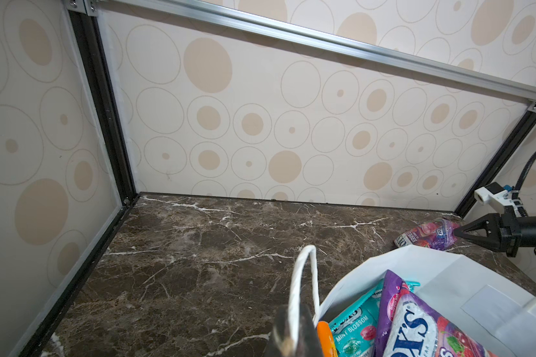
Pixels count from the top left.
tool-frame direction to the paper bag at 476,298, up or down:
down
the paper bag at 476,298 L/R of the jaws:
right
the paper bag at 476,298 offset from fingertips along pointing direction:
8.6 cm
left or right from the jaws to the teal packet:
right
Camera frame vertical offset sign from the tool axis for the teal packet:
down
